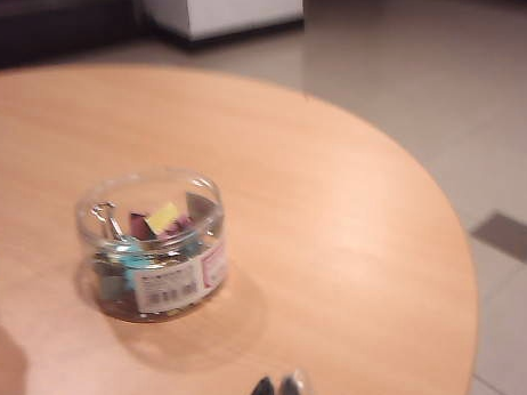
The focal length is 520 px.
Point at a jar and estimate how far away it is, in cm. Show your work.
Location: (156, 246)
Edge pixels: (91, 261), (224, 228)
Apparent size = sqrt((224 - 91)**2 + (261 - 228)**2) = 137 px
Actual size ~ 9.0 cm
Distance from the camera = focal length * actual size / apparent size = 520 * 9.0 / 137 = 34.2 cm
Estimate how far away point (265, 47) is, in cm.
335.5
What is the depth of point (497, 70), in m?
3.099
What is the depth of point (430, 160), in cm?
213.5
